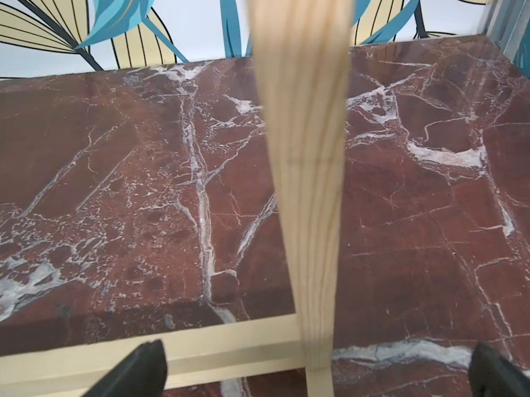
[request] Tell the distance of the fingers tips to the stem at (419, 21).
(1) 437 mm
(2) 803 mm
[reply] (1) 437 mm
